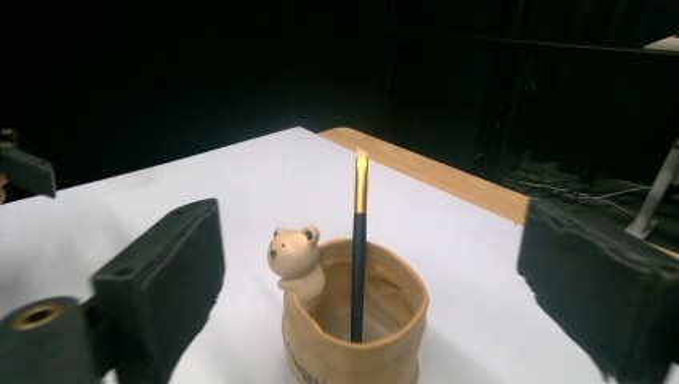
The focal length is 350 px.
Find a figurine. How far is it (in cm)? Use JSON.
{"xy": [293, 247], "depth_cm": 17.3}
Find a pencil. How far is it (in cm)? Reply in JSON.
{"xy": [359, 240], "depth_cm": 19.7}
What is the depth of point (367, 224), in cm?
36.1
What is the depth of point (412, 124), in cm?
156.5
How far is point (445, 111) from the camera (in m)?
1.50
